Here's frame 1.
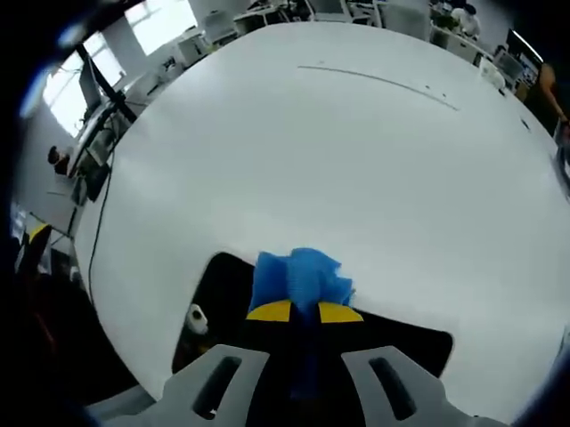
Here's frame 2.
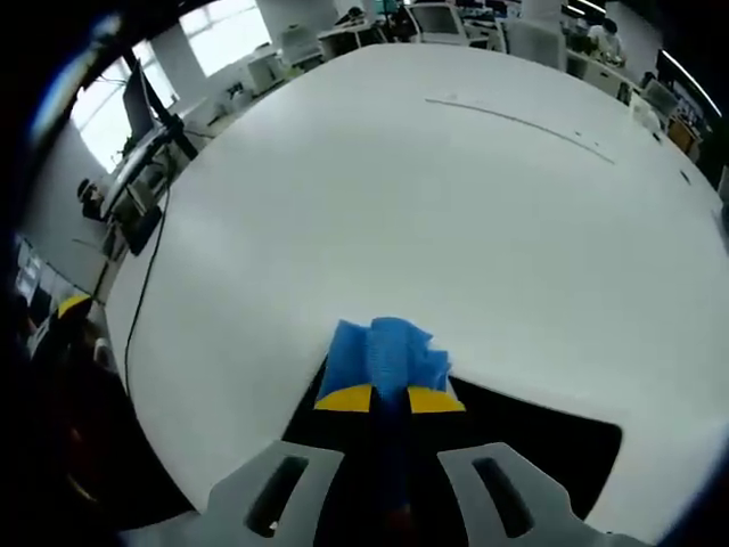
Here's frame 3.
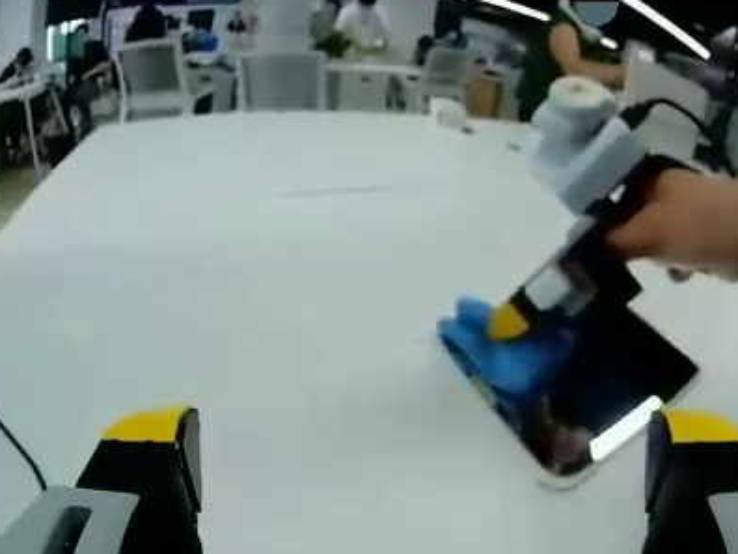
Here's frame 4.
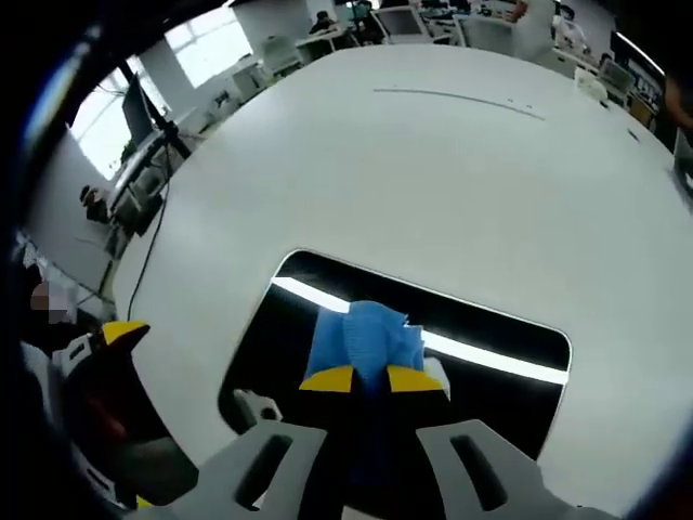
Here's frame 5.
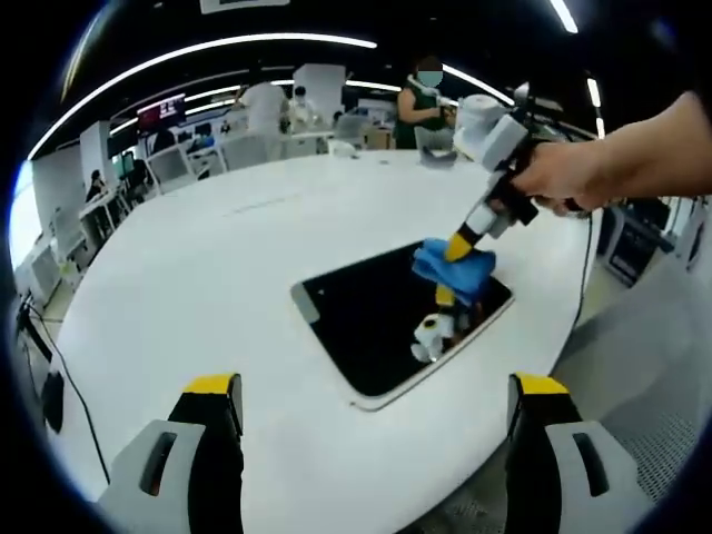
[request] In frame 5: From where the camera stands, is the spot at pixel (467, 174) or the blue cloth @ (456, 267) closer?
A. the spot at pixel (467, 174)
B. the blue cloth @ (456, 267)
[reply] B. the blue cloth @ (456, 267)
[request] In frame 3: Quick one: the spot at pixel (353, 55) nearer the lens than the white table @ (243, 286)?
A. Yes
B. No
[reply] B. No
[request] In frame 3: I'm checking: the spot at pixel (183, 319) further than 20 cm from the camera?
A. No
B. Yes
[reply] B. Yes
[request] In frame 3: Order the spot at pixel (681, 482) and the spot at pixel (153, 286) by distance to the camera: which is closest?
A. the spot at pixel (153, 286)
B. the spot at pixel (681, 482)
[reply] B. the spot at pixel (681, 482)
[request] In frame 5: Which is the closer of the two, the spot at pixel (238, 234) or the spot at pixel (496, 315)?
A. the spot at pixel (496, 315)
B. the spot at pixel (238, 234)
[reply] A. the spot at pixel (496, 315)
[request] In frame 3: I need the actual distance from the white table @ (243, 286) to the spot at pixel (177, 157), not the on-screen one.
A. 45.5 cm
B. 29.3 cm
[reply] A. 45.5 cm
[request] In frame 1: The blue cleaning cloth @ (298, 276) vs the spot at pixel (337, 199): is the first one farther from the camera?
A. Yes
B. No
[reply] B. No
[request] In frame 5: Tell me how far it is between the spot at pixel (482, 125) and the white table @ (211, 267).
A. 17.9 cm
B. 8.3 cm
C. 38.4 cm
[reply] C. 38.4 cm
